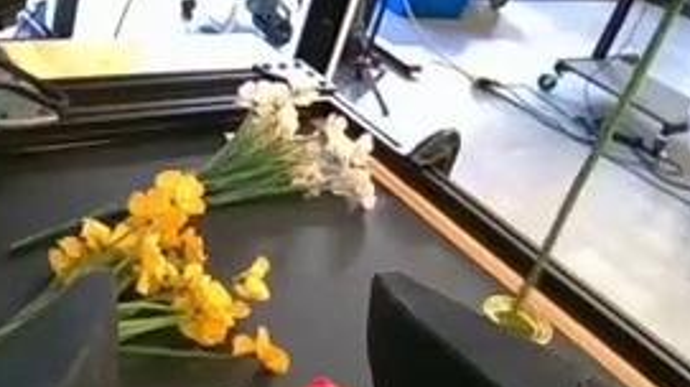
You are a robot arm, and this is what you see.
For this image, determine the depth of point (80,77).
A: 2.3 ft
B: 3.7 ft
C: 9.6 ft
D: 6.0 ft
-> A
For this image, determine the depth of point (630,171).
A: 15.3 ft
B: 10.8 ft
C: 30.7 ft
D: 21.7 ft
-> B
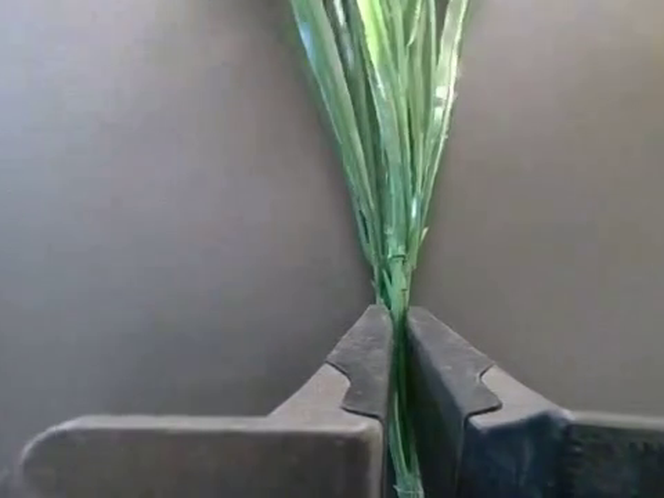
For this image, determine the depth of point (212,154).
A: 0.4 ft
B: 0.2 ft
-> A
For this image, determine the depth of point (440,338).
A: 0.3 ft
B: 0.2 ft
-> A
